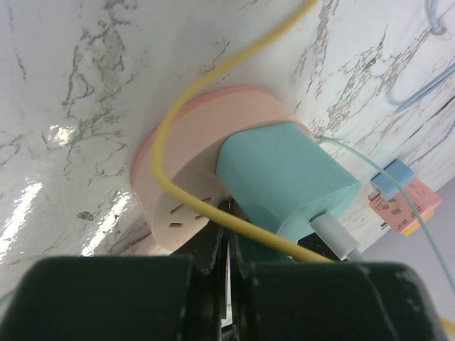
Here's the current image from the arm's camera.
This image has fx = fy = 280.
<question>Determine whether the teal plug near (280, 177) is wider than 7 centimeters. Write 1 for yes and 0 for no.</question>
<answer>0</answer>
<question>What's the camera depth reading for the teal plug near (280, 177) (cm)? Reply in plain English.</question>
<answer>9.8 centimeters.</answer>
